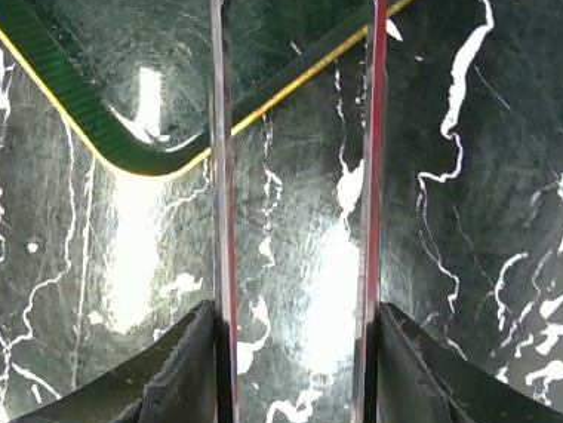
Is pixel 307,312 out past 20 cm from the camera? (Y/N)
Y

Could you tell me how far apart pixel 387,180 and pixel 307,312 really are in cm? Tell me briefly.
Around 7.8 cm.

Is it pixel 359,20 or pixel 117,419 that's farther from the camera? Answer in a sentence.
Pixel 359,20 is further.

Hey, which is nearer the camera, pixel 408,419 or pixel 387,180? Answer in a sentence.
It's pixel 408,419.

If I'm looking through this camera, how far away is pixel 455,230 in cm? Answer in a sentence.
The camera is 26.8 cm from pixel 455,230.

